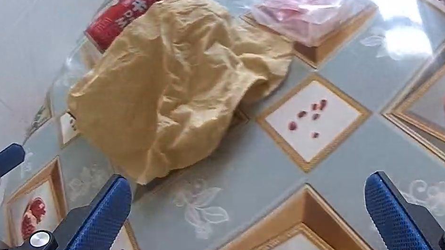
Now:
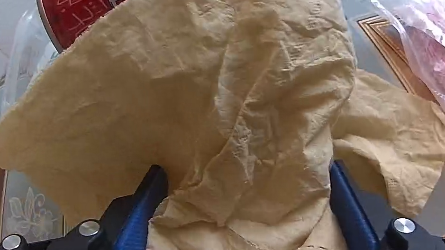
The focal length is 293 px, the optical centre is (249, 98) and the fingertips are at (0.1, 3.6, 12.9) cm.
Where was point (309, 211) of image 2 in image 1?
[223, 76]
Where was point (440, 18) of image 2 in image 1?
out of view
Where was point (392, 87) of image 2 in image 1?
[260, 31]
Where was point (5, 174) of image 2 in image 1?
[60, 172]
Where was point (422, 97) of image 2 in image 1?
[271, 35]
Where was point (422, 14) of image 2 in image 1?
out of view
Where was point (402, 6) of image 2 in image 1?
[258, 0]
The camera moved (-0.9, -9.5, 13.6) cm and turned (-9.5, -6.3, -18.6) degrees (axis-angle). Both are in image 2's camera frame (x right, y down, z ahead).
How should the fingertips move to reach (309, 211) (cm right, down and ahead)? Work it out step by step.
Same point in image 1: (223, 76)
Lens distortion: small
Corrected for the turn = (223, 76) rotated by (9.5, 6.3, 18.6) degrees = (271, 25)
Shift in y = 25 - 211 = -186 px
Pixels from centre = 25 - 98 = -73 px
Depth = (focal length · move down - pixels from centre · move ahead) / shift = (293 · (-9.5) - (-73) · 13.6) / (-186) = (-2783.5 - (-992.8)) / (-186) = -1790.7 / (-186) = 9.6 cm
Right of the camera ≈ 2.1 cm
Down from the camera ≈ 4.0 cm
Offset = (right, down, depth) - fingertips = (2.1, 4.0, 9.6) - (0.1, 3.6, 12.9) = (2.0, 0.4, -3.3) cm
Between the fingers? maybe
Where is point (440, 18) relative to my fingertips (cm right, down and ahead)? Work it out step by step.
Same point in image 1: out of view, so can't triangulate
Estimated depth ≈ 16.2 cm
Right of the camera ≈ 13.0 cm
Down from the camera ≈ -5.4 cm
Offset = (right, down, depth) - fingertips = (13.0, -5.4, 16.2) - (0.1, 3.6, 12.9) = (12.9, -9.0, 3.3) cm
Between the fingers? no
